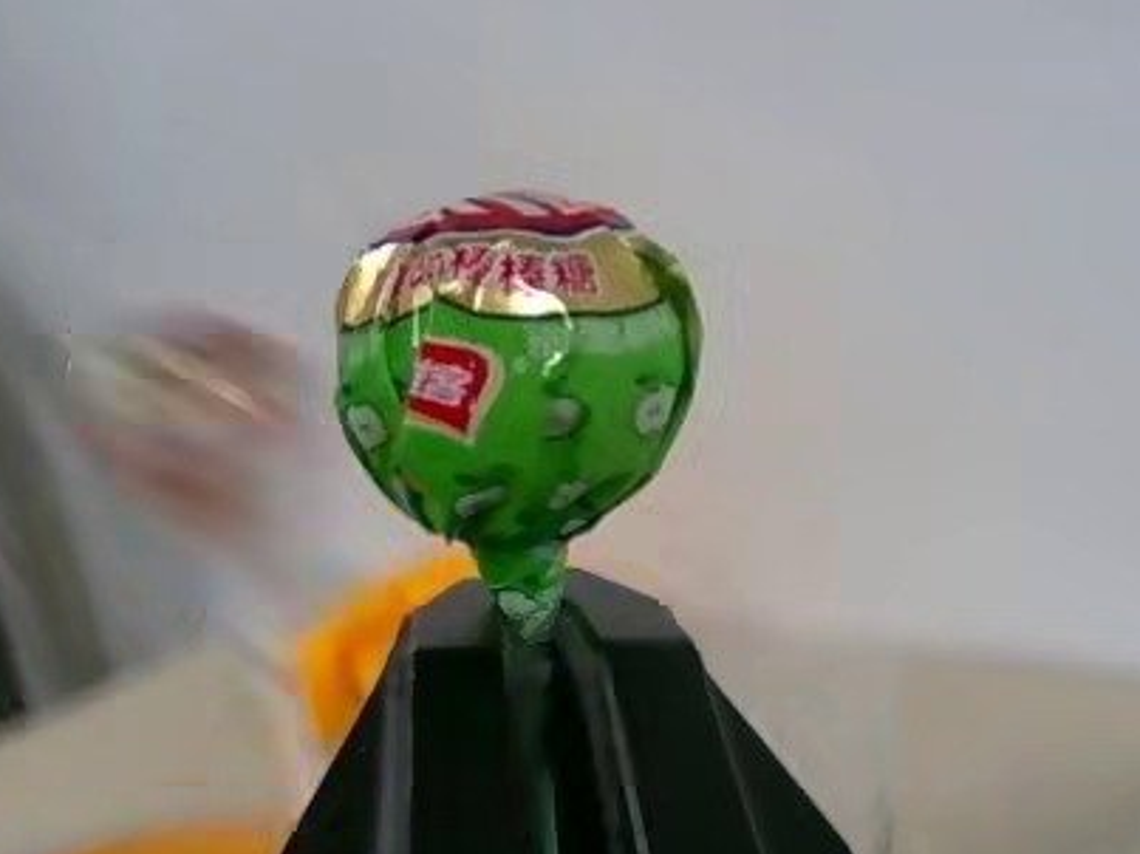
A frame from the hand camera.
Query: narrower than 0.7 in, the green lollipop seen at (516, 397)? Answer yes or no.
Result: no
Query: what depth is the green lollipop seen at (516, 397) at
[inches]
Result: I'd estimate 3.1 in.
